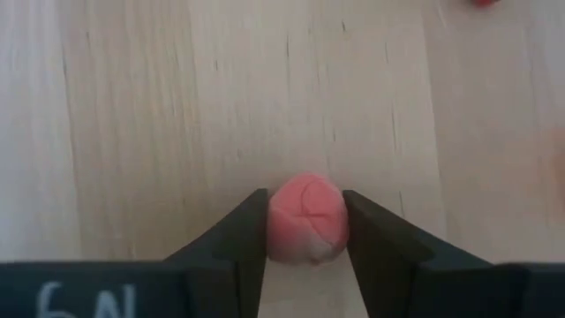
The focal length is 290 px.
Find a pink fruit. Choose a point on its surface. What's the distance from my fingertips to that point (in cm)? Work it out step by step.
Where the fingertips would meet: at (309, 204), depth ≈ 10.9 cm
Pink fruit: at (307, 217), depth ≈ 9.0 cm
Forward = object depth - fingertip depth = 9.0 - 10.9 = -1.9 cm
Right of the fingertips ≈ -0.3 cm
Down from the fingertips ≈ 0.1 cm
Straight-line distance = √(forward² + right² + down²) = √((-1.9)² + (-0.3)² + 0.1²) = 1.9 cm
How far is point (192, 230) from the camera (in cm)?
10.7
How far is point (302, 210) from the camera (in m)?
0.091
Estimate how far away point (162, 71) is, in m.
0.106
